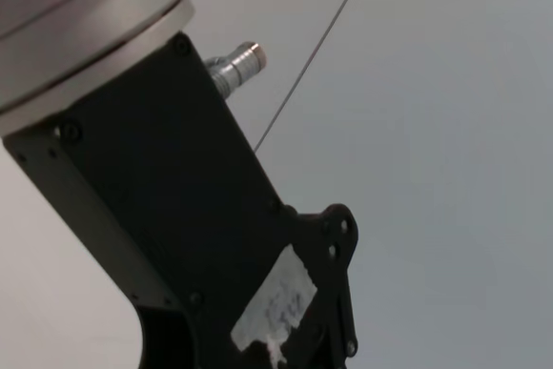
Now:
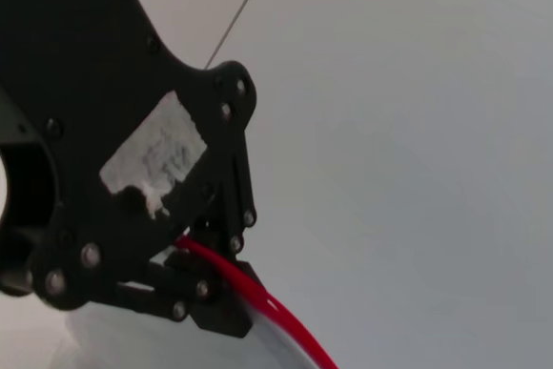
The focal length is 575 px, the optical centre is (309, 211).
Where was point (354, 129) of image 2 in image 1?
[415, 205]
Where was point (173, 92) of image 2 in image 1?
[289, 245]
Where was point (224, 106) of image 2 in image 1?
[330, 247]
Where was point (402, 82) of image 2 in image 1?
[463, 159]
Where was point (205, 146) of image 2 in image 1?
[315, 289]
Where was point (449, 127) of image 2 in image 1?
[513, 204]
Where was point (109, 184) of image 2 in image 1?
[238, 342]
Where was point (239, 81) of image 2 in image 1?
[343, 221]
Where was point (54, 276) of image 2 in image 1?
out of view
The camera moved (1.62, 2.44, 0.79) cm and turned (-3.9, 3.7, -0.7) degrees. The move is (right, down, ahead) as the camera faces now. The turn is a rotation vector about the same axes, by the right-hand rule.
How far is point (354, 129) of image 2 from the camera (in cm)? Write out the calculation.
In image 1: (415, 205)
Lens distortion: small
Without the rotation = (415, 205) rotated by (3.9, -3.7, 0.7) degrees = (378, 167)
Parallax in y = 167 - 129 = 38 px
Pixels from centre = 167 - 211 = -44 px
Depth = (focal length * move down - pixels from centre * move ahead) / parallax = (575 * 2.44 - (-44) * 0.79) / 38 = (1403 - (-34.76)) / 38 = 1437.76 / 38 = 37.8 cm
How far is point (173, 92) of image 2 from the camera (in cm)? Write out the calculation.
In image 1: (289, 245)
Lens distortion: small
Without the rotation = (289, 245) rotated by (3.9, -3.7, 0.7) degrees = (252, 205)
Parallax in y = 205 - 92 = 113 px
Pixels from centre = 205 - 211 = -6 px
Depth = (focal length * move down - pixels from centre * move ahead) / parallax = (575 * 2.44 - (-6) * 0.79) / 113 = (1403 - (-4.74)) / 113 = 1407.74 / 113 = 12.5 cm
